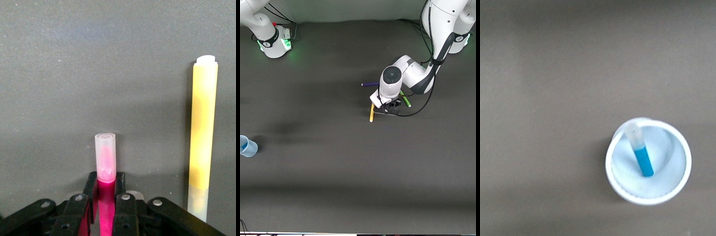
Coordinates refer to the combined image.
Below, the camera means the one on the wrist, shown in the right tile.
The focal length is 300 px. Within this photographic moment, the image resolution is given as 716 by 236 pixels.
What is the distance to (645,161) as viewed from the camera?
0.365 meters

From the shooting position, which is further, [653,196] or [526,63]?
[526,63]

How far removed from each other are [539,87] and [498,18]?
0.107 meters

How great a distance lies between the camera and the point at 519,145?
0.420 metres

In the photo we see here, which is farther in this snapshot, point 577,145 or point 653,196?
point 577,145

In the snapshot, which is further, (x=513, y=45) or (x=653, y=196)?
(x=513, y=45)

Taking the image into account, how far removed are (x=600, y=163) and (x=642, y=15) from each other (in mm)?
206

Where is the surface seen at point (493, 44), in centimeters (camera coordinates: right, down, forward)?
(-14.1, -9.8, 41.5)

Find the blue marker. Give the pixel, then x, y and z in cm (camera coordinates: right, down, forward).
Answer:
(643, 158), at (5.5, 4.9, 36.0)

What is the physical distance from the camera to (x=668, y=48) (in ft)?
1.346

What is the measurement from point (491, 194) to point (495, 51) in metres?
0.201

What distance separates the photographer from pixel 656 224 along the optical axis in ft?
1.382

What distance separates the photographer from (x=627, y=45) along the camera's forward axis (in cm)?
41.1

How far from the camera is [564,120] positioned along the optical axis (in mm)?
417

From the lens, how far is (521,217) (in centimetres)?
42.4

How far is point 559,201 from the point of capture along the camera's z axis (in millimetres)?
422

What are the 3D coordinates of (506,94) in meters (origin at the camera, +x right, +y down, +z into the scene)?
(-0.125, -0.031, 0.417)

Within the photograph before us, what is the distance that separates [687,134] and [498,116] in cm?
26.2
